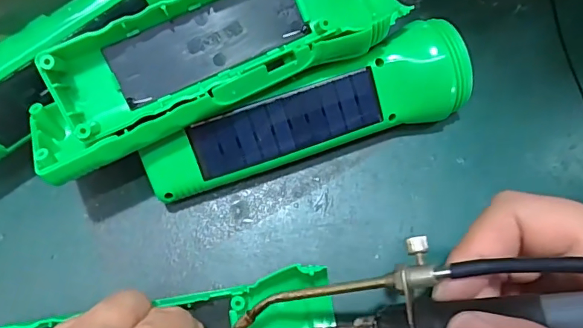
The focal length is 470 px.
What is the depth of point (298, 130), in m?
0.221
